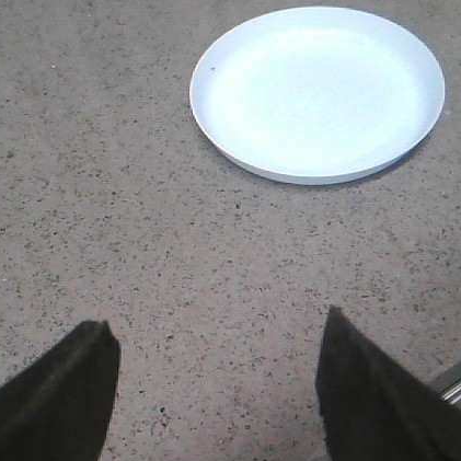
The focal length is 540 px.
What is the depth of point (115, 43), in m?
0.48
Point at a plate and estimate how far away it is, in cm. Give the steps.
Position in the image: (312, 94)
Endpoints: (189, 95), (444, 95)
Size in the image = 444 - 189 = 255 px
Real size ≈ 18.1 cm
Depth = focal length · real size / size in the image = 540 · 18.1 / 255 = 38.3 cm
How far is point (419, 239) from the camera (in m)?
0.34
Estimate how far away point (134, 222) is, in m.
0.36
